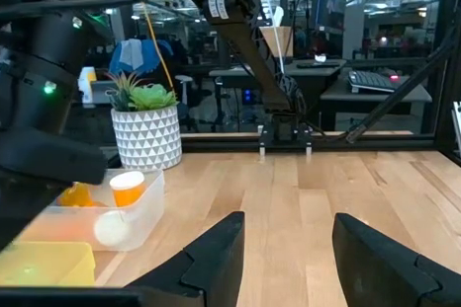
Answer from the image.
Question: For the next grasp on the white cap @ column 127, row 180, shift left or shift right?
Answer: left

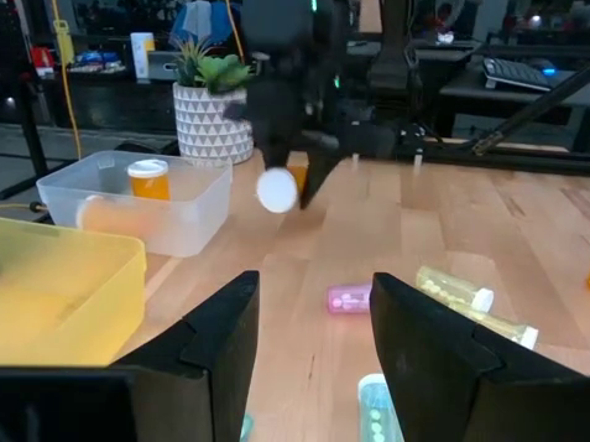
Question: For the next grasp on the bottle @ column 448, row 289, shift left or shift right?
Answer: right

